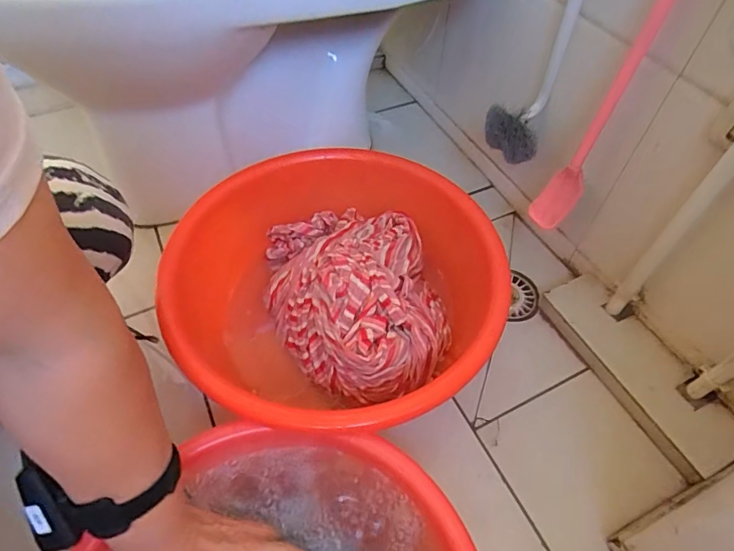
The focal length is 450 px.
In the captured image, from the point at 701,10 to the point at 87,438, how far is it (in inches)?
26.34

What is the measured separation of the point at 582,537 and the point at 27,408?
2.052ft

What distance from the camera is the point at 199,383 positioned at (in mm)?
487

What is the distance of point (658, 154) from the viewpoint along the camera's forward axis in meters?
0.563

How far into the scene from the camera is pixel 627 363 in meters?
0.634

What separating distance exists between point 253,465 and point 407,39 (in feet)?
2.932

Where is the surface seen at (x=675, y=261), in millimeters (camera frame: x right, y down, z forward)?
(395, -19, 573)

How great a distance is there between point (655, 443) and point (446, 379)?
12.68 inches

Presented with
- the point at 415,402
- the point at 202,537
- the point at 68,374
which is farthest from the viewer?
the point at 415,402

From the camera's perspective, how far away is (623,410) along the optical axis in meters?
0.609

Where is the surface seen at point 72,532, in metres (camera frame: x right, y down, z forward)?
(-0.222, 0.194, 0.351)

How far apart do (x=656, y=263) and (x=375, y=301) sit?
15.01 inches

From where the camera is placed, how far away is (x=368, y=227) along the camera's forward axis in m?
0.675

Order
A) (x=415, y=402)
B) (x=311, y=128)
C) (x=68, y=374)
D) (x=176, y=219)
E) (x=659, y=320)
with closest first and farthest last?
(x=68, y=374) < (x=415, y=402) < (x=659, y=320) < (x=176, y=219) < (x=311, y=128)

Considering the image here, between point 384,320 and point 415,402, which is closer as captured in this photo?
point 415,402

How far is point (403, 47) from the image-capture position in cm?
100.2

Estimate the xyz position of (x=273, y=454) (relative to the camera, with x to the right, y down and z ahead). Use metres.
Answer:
(-0.101, 0.193, 0.498)

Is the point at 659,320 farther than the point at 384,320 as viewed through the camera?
Yes

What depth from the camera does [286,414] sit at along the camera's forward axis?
46.0 centimetres

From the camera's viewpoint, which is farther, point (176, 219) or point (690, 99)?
point (176, 219)

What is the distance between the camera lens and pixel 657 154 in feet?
1.853

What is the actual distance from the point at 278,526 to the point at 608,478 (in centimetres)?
42.7

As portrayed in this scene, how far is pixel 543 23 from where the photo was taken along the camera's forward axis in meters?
0.671
